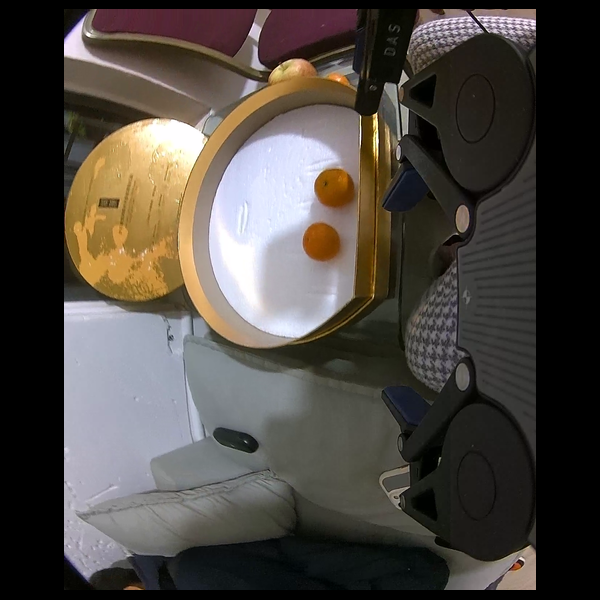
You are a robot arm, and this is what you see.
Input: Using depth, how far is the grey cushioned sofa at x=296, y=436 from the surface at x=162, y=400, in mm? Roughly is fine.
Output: 364 millimetres.
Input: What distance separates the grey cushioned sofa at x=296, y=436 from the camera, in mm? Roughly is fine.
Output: 369 millimetres.
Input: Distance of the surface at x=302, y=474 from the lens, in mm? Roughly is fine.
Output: 381 millimetres.
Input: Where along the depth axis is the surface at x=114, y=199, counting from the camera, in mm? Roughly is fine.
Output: 387 millimetres.
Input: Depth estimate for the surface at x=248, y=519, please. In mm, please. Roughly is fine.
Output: 387 millimetres.
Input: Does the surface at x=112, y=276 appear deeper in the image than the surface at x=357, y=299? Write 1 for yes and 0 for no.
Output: 1
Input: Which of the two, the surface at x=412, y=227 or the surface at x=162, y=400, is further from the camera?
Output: The surface at x=412, y=227.
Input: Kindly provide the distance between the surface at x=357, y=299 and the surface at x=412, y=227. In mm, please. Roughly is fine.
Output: 521 millimetres.
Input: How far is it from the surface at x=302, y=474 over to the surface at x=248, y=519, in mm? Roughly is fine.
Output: 181 millimetres.
